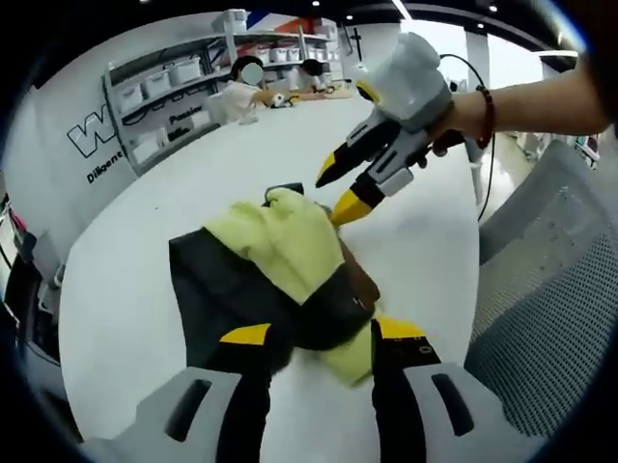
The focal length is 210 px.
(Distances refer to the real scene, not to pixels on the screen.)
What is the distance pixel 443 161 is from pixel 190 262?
44.4 centimetres

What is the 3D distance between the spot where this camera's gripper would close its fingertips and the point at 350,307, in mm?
29

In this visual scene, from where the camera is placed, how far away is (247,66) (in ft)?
3.641

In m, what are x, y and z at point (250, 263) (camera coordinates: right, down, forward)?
(-0.056, 0.029, 0.174)

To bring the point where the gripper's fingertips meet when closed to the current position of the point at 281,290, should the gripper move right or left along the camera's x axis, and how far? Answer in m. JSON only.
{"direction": "left", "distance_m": 0.023}

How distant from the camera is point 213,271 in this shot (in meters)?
0.166

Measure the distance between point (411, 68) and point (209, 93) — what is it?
318.3 centimetres

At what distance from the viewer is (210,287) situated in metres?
0.160

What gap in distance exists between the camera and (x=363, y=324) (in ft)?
0.441

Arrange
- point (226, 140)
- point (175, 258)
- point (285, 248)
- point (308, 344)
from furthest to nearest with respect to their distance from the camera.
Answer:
point (226, 140) → point (175, 258) → point (285, 248) → point (308, 344)

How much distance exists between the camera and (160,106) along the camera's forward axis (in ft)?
5.427

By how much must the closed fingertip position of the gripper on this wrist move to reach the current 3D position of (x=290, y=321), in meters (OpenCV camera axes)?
(-0.014, 0.015, 0.014)

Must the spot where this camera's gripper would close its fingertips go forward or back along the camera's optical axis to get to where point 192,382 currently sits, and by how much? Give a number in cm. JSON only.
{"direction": "back", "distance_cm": 7.6}

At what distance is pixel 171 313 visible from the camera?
0.179m

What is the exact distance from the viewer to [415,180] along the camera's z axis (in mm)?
291

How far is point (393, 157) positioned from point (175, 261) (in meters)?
0.238

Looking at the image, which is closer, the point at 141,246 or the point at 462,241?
the point at 462,241

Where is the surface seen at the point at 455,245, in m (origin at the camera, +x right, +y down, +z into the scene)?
(0.160, 0.016, 0.191)

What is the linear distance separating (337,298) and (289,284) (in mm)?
37

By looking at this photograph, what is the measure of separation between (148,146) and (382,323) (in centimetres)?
223.3

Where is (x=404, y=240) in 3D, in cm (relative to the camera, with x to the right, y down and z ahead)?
(10.0, 1.1, 21.0)

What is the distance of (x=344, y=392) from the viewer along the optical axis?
4.51 inches

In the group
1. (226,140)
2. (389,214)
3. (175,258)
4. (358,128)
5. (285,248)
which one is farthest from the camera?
(226,140)

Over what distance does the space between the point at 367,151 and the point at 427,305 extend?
0.175m

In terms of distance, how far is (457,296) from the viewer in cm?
15.0

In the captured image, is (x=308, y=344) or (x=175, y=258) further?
(x=175, y=258)

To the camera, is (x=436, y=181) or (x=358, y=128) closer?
(x=358, y=128)
